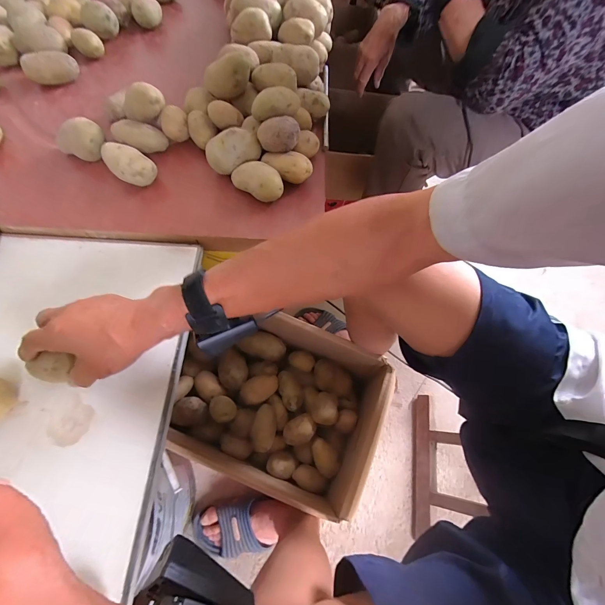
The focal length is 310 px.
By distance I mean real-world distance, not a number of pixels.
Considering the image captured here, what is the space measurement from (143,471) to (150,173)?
0.41m

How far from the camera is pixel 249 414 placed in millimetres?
605

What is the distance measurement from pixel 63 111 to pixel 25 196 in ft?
0.62

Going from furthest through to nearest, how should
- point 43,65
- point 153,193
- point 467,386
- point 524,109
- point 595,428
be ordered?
1. point 524,109
2. point 43,65
3. point 153,193
4. point 467,386
5. point 595,428

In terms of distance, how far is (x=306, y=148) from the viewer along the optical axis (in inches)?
19.91

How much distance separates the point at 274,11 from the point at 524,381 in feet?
2.43

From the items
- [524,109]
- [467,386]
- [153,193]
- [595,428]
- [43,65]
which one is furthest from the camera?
[524,109]

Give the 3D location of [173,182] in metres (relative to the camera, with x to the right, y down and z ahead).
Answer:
(-0.206, -0.192, 0.488)

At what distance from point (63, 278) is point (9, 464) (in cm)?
23.7

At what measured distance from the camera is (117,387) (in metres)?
0.37

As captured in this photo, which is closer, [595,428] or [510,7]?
[595,428]

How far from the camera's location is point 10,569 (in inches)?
5.59

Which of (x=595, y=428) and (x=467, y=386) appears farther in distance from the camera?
(x=467, y=386)

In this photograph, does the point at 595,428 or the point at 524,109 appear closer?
the point at 595,428

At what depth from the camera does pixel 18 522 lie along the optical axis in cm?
15.9

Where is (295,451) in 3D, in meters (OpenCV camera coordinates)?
(-0.014, 0.307, 0.628)

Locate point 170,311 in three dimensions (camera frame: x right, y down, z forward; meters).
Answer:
(-0.123, 0.008, 0.284)

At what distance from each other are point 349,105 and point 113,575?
1.16 meters

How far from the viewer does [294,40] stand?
1.800ft

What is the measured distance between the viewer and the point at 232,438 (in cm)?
62.1

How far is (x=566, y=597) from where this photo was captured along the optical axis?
27.6cm

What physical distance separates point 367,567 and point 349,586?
0.04 meters

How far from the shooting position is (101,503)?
0.32 meters
